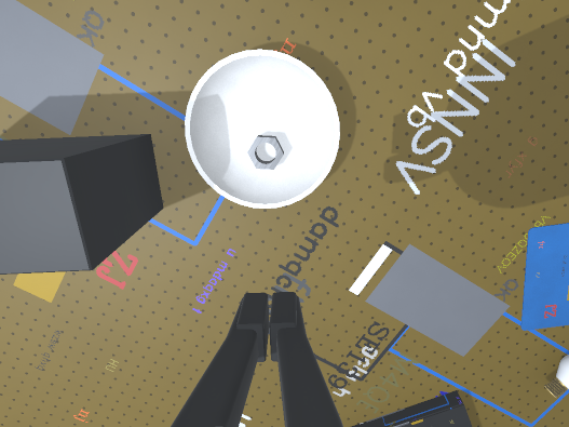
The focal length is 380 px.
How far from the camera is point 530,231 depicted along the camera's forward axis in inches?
10.11

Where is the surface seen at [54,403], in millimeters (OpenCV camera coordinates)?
(-188, 156, 312)

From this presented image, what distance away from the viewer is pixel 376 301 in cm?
27.7

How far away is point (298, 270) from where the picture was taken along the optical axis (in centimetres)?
27.1

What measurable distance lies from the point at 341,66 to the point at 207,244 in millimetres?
146

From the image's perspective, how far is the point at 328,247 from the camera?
0.870 feet

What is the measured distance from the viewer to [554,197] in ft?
0.820

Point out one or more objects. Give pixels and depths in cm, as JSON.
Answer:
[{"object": "bowl", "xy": [254, 110], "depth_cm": 23.6}, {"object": "box", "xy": [53, 201], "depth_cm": 15.9}, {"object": "card", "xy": [561, 274], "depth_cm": 26.6}, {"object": "nut", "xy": [266, 163], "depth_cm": 23.6}]

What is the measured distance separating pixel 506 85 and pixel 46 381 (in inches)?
15.66

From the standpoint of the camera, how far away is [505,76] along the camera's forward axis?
22.9cm

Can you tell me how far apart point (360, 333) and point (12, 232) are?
22.8 cm

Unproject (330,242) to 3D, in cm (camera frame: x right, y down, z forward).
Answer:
(3.3, 2.1, 26.4)

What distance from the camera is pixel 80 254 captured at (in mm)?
165

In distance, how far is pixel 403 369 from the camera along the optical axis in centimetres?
29.5

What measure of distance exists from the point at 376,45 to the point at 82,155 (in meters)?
0.170
